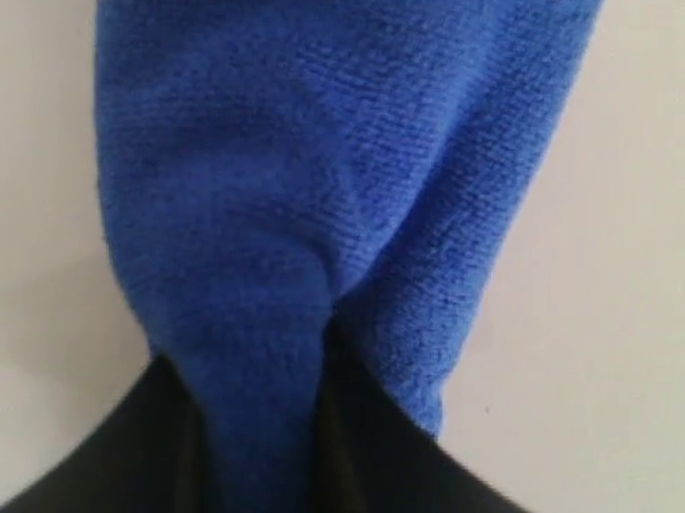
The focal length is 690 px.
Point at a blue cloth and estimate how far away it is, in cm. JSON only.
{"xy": [339, 50], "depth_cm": 10.3}
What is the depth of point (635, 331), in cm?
13.4
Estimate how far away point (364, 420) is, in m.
0.079
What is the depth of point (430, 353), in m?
0.118
